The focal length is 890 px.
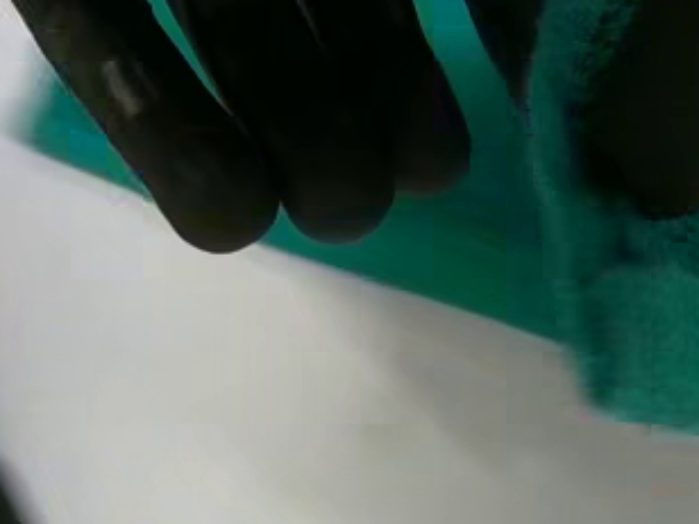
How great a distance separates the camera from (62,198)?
13.51 inches

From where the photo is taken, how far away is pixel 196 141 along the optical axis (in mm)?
122

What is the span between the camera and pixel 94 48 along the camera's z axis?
0.12 meters

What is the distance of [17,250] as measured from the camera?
0.35 meters

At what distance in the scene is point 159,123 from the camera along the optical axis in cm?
12.2

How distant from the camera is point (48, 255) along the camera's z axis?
33.8cm
